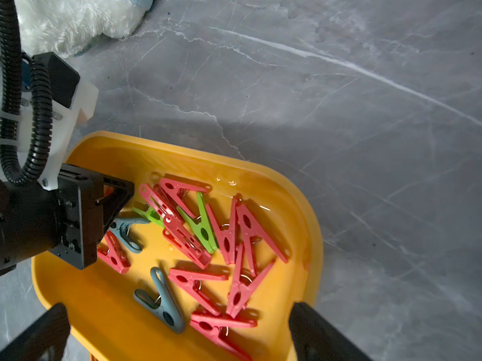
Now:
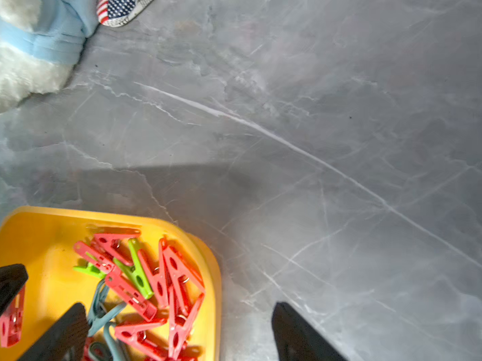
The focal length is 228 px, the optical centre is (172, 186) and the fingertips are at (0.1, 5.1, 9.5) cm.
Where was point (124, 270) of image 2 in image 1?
[187, 221]
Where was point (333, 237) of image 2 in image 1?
[442, 177]
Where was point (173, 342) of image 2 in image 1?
[233, 299]
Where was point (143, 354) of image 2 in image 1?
[196, 303]
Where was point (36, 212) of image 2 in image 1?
[111, 138]
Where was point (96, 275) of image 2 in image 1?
[155, 220]
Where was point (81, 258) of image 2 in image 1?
[142, 202]
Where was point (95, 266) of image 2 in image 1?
[156, 212]
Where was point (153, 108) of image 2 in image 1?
[230, 51]
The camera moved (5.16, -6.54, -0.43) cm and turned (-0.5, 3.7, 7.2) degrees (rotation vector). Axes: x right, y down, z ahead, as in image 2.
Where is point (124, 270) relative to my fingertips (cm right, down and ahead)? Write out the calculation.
Same point in image 1: (187, 221)
Lens distortion: small
Corrected for the turn = (187, 221) rotated by (0.5, -3.7, -7.2) degrees = (176, 218)
Disparity in x = 176 - 124 = 52 px
Pixels from centre = 176 - 172 = 4 px
Depth = (focal length · move right - pixels from centre · move ahead) / disparity = (228 · 5.16 - 4 · (-0.43)) / 52 = (1176.48 - (-1.72)) / 52 = 1178.2 / 52 = 22.7 cm
Right of the camera ≈ -4.9 cm
Down from the camera ≈ 7.9 cm
From the fingertips = (right, down, depth) - fingertips = (-4.9, 7.9, 22.7) - (0.1, 5.1, 9.5) = (-5.0, 2.8, 13.2) cm
If I closed now, would that point be between the fingertips? no
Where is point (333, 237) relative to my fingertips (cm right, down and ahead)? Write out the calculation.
Same point in image 1: (442, 177)
Lens distortion: small
Corrected for the turn = (442, 177) rotated by (0.5, -3.7, -7.2) degrees = (406, 145)
Disparity in y = 145 - 237 = -92 px
Pixels from centre = 145 - 186 = -41 px
Depth = (focal length · move down - pixels from centre · move ahead) / disparity = (228 · (-6.54) - (-41) · (-0.43)) / (-92) = (-1491.12 - 17.63) / (-92) = -1508.75 / (-92) = 16.4 cm
Right of the camera ≈ 11.6 cm
Down from the camera ≈ 3.5 cm
From the fingertips = (right, down, depth) - fingertips = (11.6, 3.5, 16.4) - (0.1, 5.1, 9.5) = (11.5, -1.6, 6.9) cm
If I closed now, would that point be between the fingertips? no
